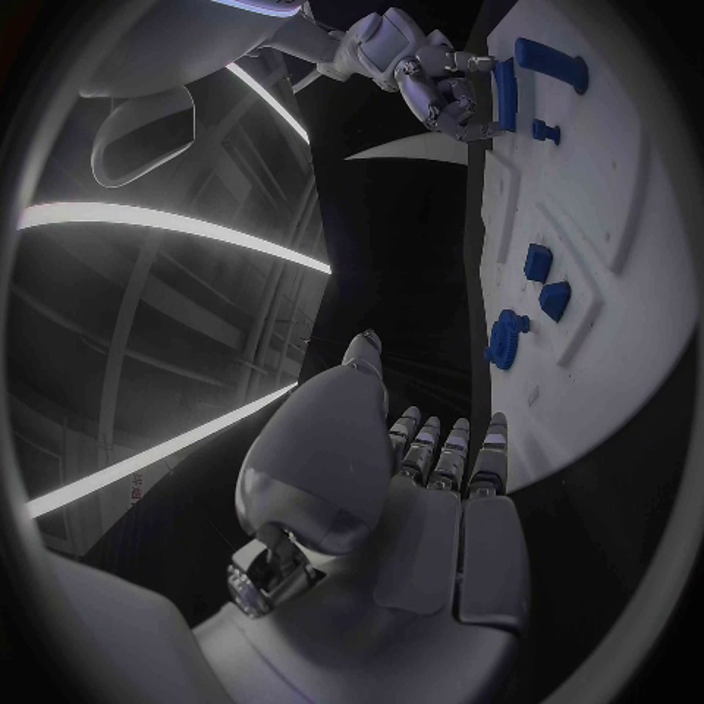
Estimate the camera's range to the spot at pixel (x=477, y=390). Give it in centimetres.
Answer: 33.1 cm
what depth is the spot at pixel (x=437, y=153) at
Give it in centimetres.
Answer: 84.5 cm
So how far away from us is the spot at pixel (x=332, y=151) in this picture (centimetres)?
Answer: 103.3 cm
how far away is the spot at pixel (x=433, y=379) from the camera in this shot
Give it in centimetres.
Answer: 118.2 cm
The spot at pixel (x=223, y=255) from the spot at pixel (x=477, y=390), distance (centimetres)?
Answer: 232.5 cm
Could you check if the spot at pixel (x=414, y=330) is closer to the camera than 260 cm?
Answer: yep
